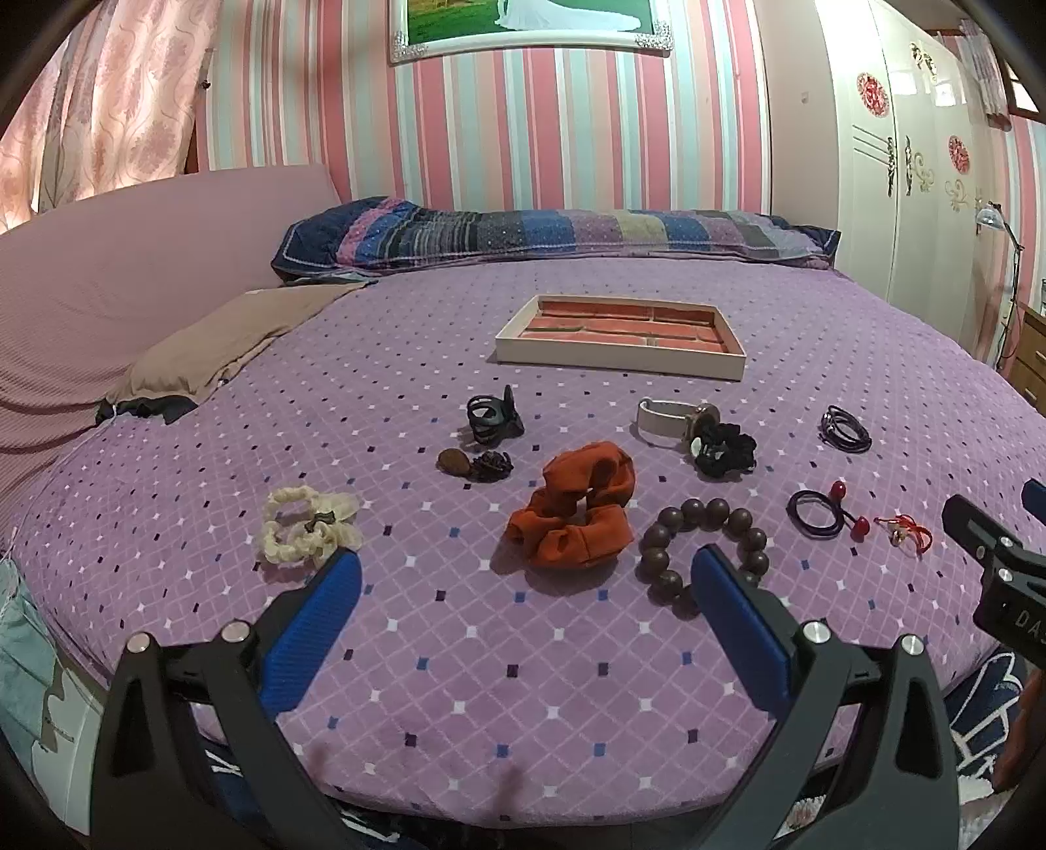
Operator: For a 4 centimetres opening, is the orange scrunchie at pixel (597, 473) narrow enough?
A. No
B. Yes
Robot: A
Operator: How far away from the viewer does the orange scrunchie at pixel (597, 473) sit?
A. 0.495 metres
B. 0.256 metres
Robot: B
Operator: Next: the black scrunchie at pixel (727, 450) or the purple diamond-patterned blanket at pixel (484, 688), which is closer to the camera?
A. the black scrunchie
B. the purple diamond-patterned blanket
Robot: B
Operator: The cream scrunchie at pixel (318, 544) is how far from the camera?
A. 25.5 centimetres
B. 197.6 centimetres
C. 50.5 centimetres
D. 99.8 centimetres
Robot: A
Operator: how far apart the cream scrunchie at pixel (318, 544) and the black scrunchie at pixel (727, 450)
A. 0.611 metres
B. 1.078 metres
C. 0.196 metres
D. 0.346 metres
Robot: D
